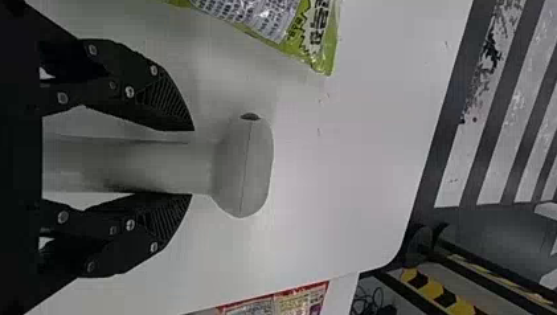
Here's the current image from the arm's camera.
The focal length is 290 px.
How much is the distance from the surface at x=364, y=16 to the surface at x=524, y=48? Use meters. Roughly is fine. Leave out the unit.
2.77
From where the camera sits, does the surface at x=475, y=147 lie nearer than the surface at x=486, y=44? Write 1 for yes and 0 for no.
0
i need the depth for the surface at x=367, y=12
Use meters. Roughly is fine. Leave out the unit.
0.28
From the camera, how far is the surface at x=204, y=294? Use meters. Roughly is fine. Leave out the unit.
0.26
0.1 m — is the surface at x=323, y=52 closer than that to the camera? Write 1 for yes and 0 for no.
0
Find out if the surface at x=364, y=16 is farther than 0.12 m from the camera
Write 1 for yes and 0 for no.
1
